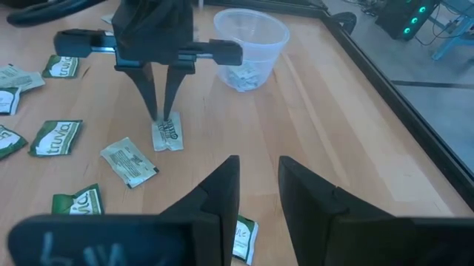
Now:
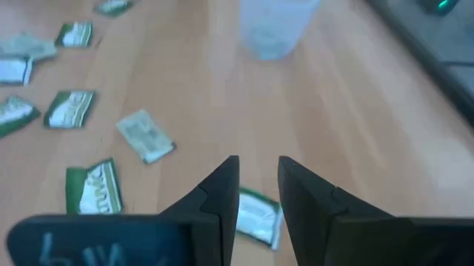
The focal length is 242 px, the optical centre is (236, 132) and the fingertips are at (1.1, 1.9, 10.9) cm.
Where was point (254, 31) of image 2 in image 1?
[231, 67]
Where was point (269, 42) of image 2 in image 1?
[246, 76]
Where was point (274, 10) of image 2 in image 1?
[251, 49]
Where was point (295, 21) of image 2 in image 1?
[267, 57]
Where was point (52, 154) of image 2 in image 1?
[39, 181]
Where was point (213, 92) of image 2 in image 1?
[194, 120]
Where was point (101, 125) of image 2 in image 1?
[86, 154]
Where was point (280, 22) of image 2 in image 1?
[254, 58]
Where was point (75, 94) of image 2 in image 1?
[62, 123]
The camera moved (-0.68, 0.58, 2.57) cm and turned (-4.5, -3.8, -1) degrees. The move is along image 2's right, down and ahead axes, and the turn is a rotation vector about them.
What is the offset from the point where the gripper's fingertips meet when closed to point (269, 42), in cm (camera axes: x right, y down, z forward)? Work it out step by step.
In image 1: (246, 76)
Lens distortion: small, but the parallax is too slight for a reliable depth
Depth ≈ 31.2 cm
Right of the camera ≈ 4.4 cm
Down from the camera ≈ -11.7 cm
From the fingertips = (right, down, depth) - fingertips = (4.4, -11.7, 31.2) - (1.1, 1.9, 10.9) = (3.3, -13.6, 20.3) cm
Between the fingers? no
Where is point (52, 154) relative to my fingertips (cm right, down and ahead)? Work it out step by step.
In image 1: (39, 181)
Lens distortion: small, but the parallax is too slight for a reliable depth
Depth ≈ 21.3 cm
Right of the camera = (x - centre x) · depth / focal length = (52 - 236) · 21.3 / 242 = -16.2 cm
Down from the camera = (y - centre y) · depth / focal length = (154 - 132) · 21.3 / 242 = 1.9 cm
From the fingertips = (right, down, depth) - fingertips = (-16.2, 1.9, 21.3) - (1.1, 1.9, 10.9) = (-17.3, 0.0, 10.4) cm
Between the fingers? no
